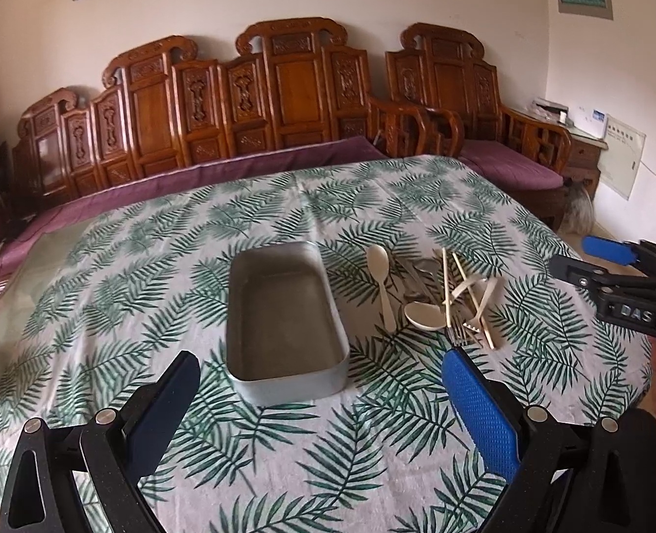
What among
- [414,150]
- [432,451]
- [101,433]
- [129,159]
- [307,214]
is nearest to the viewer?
[101,433]

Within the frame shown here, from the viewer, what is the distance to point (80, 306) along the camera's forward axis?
0.398 meters

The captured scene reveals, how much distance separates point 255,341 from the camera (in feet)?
1.153

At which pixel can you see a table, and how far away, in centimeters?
(77,277), 46.4 centimeters

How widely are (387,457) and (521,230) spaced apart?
1.679 ft

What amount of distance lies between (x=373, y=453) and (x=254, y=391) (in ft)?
0.420

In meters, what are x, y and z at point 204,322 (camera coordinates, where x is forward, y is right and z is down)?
(0.378, -0.167, 0.075)

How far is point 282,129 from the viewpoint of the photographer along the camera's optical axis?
4.201 ft

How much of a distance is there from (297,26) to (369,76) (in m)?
0.425

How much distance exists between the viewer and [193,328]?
369 millimetres

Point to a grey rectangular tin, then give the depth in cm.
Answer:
[285, 321], 37.6 cm

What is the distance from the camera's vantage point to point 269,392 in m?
0.266

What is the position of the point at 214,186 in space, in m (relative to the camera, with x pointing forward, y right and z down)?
(0.727, -0.293, -0.207)

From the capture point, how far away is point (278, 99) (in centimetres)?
121.6

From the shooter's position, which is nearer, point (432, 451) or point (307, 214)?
point (432, 451)

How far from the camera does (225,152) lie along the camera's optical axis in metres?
1.276

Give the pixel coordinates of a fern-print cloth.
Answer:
(312, 463)

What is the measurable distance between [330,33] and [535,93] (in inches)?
55.59

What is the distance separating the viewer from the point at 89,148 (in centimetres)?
109.6

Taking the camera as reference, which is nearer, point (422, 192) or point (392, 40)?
point (422, 192)
